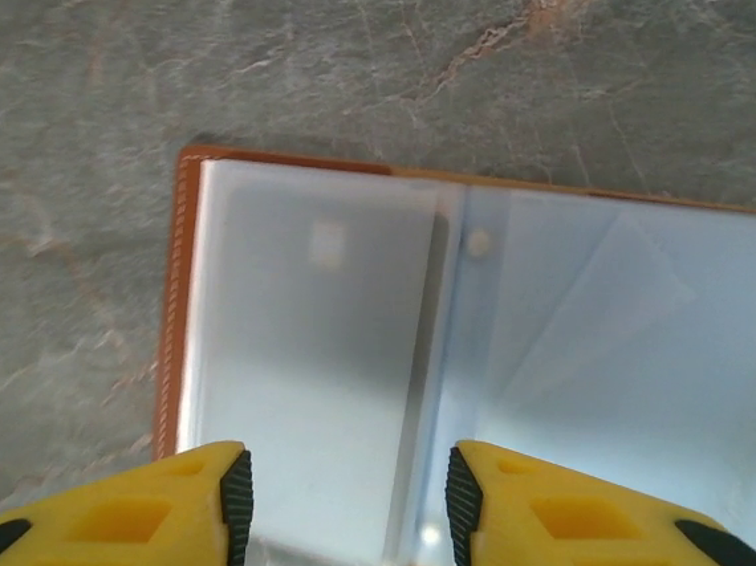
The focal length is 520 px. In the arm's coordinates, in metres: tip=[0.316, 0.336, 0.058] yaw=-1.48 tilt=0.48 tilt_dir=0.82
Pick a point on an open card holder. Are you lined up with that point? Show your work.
Open card holder: at (303, 300)
Where the gripper would land: (390, 407)
Offset right in the image ≈ -0.022 m
Offset up in the image ≈ 0.024 m
Image right, in the arm's axes = (cos(yaw), sin(yaw)) = (cos(-1.48), sin(-1.48)) = (0.091, -0.996)
Image up, in the arm's axes = (-sin(yaw), cos(yaw)) = (0.996, 0.091)
Move = offset right × image right + offset up × image up = -0.022 × (0.091, -0.996) + 0.024 × (0.996, 0.091) = (0.022, 0.024) m
New position = tip + move = (0.316, 0.336) + (0.022, 0.024) = (0.338, 0.360) m
Distance to move = √(0.022² + 0.024²) = 0.033 m
Lined up (within 0.02 m)? 0.033 ≥ 0.02, so no
